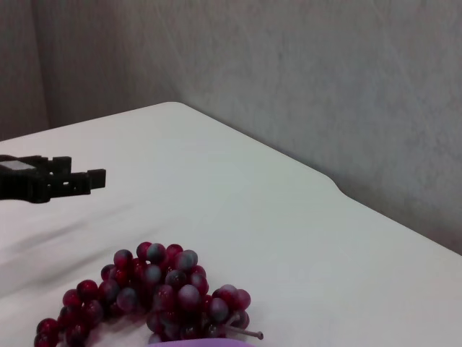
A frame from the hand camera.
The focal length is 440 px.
(1) Find the distance between the grape near (188, 294) and the camera. Answer in cm. Number only.
Solution: 36.8
(2) What's the grape near (188, 294)'s width? Answer in cm. Number only.
Solution: 1.9
